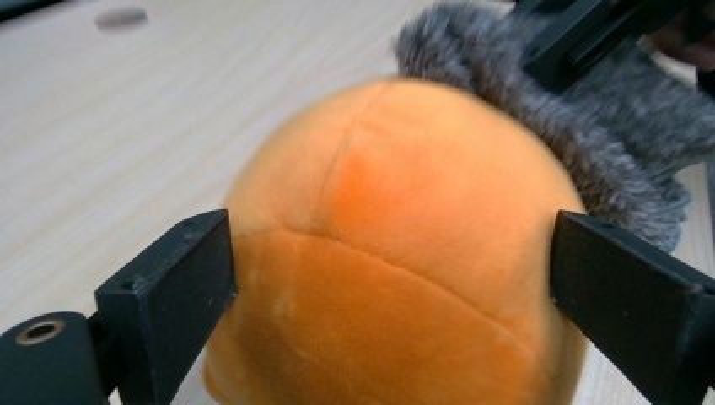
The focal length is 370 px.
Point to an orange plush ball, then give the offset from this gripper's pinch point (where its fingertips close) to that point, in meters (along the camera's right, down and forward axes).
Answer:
(397,210), offset (0.000, -0.006, -0.022)

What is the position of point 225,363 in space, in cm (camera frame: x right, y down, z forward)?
(-3.6, 4.4, 9.9)

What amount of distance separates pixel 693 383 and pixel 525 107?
88 mm

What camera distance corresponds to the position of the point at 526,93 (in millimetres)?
121

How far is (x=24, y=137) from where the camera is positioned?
249 mm

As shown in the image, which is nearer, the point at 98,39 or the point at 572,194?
the point at 572,194

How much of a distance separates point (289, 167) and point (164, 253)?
0.041 m

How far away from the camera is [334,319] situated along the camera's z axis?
9.0 cm

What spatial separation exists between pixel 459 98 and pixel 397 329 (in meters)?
0.069

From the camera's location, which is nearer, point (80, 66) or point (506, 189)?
point (506, 189)

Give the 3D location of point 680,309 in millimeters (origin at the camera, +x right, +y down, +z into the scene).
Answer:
(52, 17, 59)

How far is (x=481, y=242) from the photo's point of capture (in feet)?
0.298

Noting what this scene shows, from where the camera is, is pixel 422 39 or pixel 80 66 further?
pixel 80 66

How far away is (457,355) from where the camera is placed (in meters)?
0.087

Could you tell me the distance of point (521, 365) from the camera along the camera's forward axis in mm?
87

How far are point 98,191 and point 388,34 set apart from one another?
0.277 metres

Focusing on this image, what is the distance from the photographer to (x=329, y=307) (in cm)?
9.1

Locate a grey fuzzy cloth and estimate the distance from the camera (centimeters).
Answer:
[609, 110], 13.3 centimeters

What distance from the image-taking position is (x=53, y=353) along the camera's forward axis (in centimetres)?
5.1
